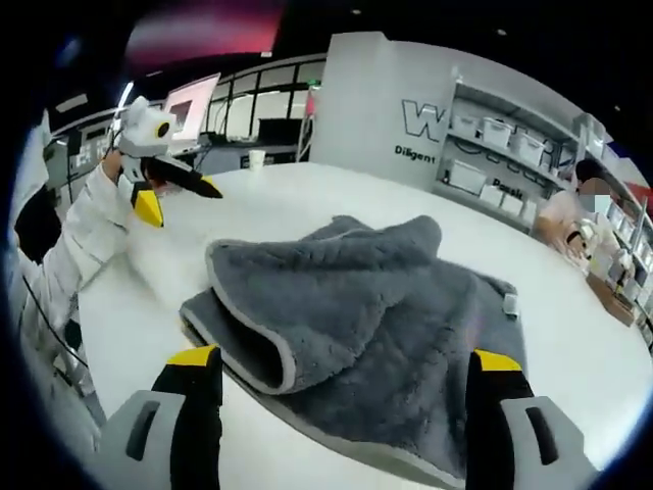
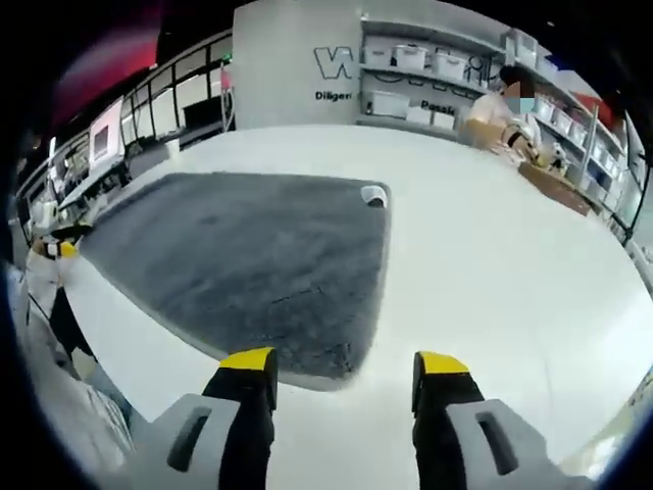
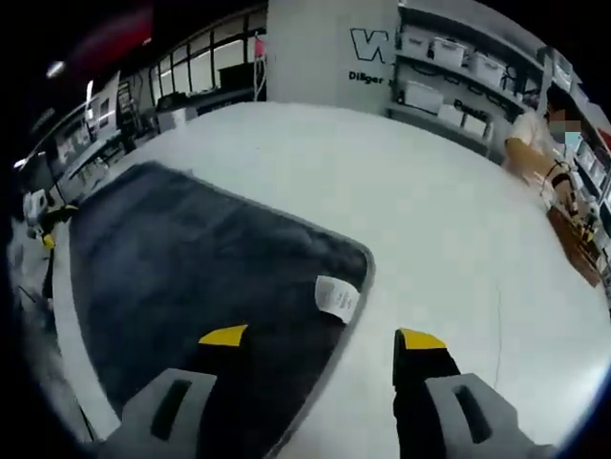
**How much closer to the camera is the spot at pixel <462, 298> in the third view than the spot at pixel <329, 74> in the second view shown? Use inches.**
70.4 inches

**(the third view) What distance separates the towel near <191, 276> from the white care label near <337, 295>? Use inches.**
5.9 inches

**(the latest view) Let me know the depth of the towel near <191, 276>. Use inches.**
7.0 inches

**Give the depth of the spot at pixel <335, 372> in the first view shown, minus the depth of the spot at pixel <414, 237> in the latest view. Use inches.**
-3.7 inches

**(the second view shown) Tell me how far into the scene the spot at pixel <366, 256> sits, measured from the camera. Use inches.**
8.6 inches

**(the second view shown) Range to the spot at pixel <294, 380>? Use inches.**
5.0 inches

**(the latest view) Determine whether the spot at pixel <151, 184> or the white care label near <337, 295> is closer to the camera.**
the white care label near <337, 295>

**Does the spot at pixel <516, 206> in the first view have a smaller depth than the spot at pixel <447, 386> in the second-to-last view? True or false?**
false

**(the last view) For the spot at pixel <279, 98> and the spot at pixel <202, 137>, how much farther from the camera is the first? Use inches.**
71.9 inches

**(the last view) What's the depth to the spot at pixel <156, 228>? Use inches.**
8.8 inches

